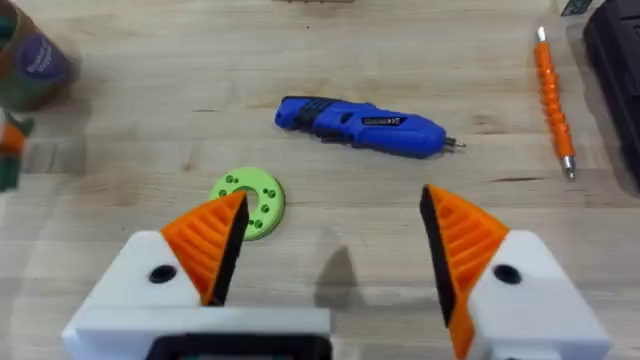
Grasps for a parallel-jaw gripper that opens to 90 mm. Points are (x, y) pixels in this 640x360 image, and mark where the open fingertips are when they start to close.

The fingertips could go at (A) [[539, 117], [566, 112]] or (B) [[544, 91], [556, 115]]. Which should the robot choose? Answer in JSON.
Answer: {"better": "A", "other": "too_narrow"}

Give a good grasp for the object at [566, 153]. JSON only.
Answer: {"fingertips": [[535, 104], [565, 102]]}

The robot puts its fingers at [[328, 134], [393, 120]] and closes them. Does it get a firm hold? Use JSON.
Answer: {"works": false, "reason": "too_narrow"}

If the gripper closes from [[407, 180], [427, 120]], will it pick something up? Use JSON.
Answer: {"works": false, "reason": "off_balance"}

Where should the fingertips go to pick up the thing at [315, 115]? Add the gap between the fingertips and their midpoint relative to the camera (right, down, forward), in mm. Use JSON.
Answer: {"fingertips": [[346, 155], [374, 100]], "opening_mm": 82, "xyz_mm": [45, -58, 453]}

